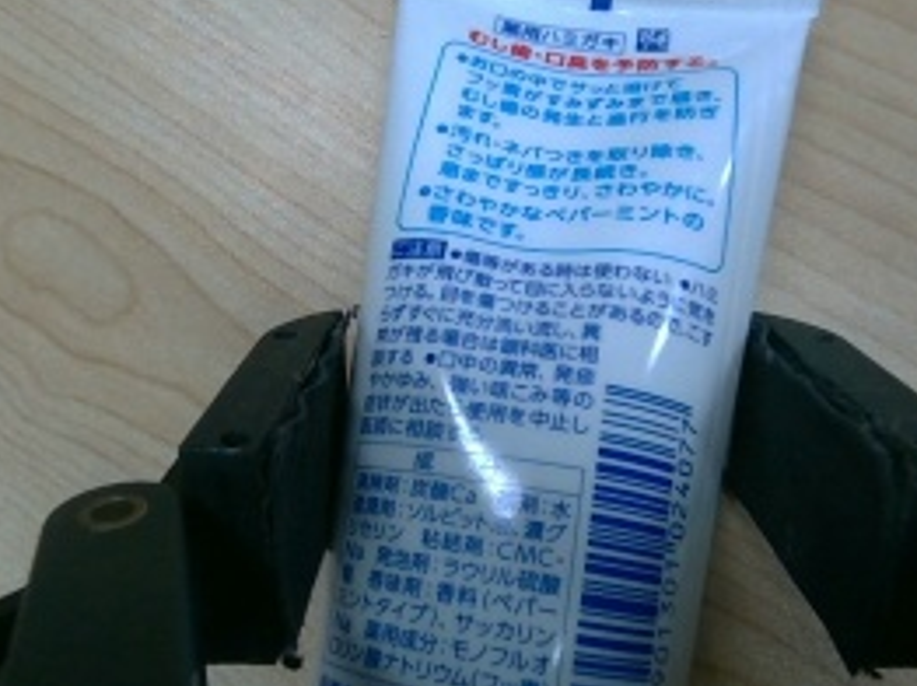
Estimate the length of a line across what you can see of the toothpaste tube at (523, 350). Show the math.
Physical size: about 4.1 cm
Edge pixels: (358, 332), (737, 375)
Apparent size = sqrt((737 - 358)^2 + (375 - 332)^2) = 381 px
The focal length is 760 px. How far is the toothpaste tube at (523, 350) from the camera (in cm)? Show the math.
Distance from the camera = focal length * physical size / apparent size = 760 * 4.1 / 381 = 8.2 cm
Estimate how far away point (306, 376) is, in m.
0.08
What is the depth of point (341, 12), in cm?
12.2
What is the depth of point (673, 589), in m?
0.08
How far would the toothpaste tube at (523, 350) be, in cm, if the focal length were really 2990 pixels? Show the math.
Distance from the camera = focal length * physical size / apparent size = 2990 * 4.1 / 381 = 32.2 cm
